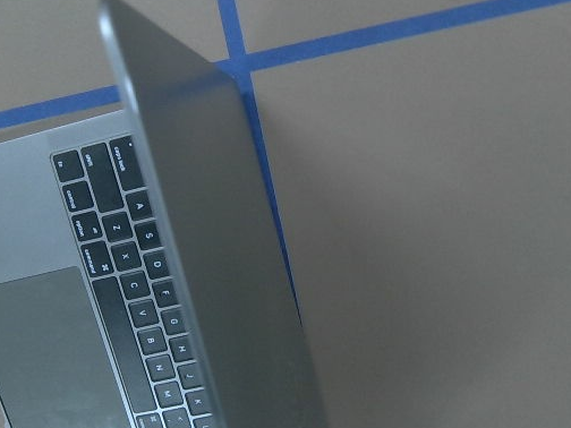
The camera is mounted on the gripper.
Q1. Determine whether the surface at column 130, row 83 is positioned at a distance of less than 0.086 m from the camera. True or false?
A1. False

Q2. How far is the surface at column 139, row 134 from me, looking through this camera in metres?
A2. 0.146

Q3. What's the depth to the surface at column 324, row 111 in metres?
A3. 0.309

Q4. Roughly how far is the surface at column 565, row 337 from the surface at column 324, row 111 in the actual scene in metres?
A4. 0.202

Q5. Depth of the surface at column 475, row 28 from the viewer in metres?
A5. 0.294

